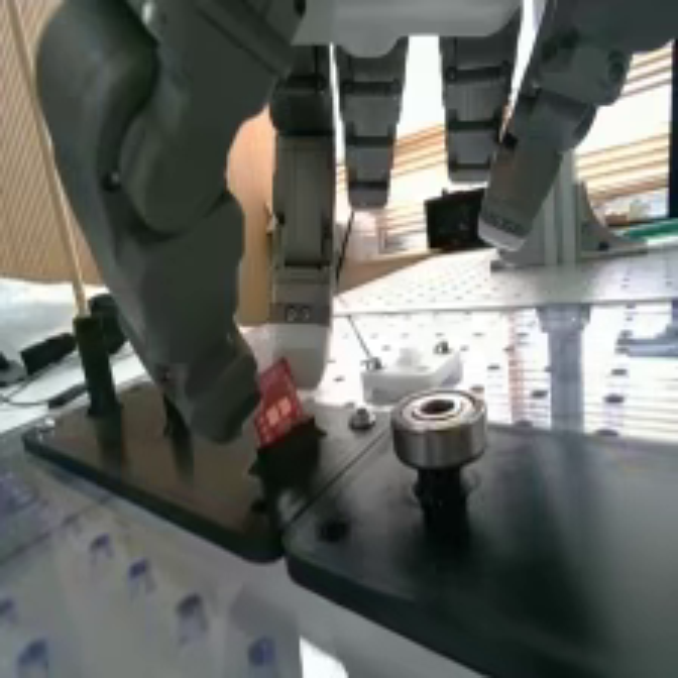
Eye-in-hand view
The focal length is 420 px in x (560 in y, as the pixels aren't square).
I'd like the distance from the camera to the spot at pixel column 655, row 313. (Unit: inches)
I'd say 8.9in.
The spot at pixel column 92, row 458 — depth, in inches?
6.8in, roughly.
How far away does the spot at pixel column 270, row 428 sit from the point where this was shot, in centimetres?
Approximately 13.9cm.
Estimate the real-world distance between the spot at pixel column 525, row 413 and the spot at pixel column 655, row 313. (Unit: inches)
Approximately 5.3in.
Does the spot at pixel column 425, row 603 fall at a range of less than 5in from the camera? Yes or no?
Yes
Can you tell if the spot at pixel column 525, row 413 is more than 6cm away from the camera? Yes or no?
Yes
